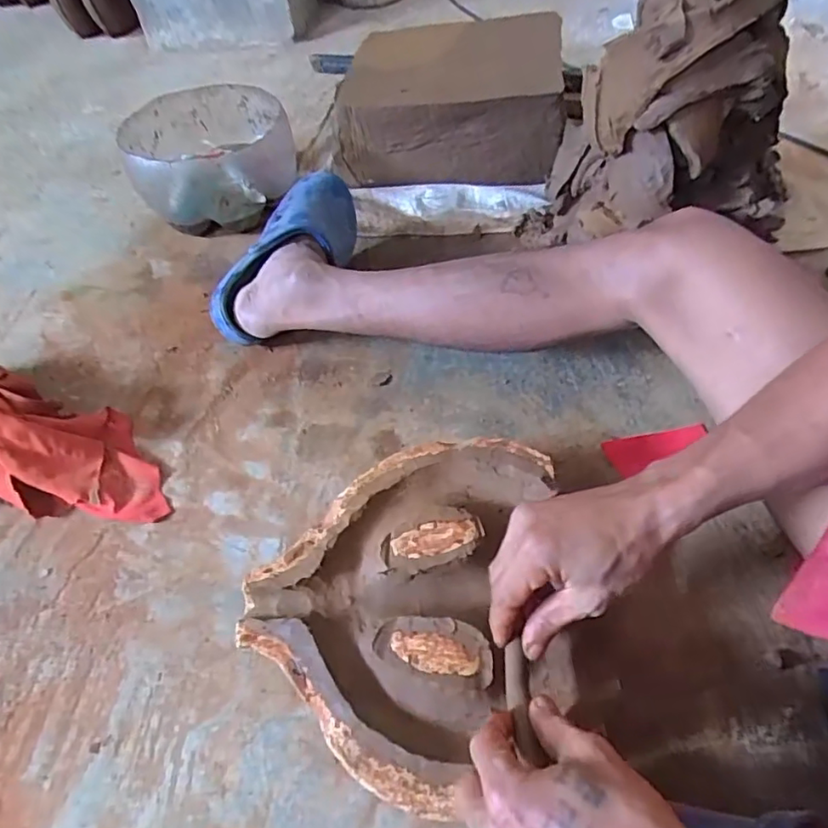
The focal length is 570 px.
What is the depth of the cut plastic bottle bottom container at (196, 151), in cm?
86.6
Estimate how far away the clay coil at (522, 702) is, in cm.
36.7
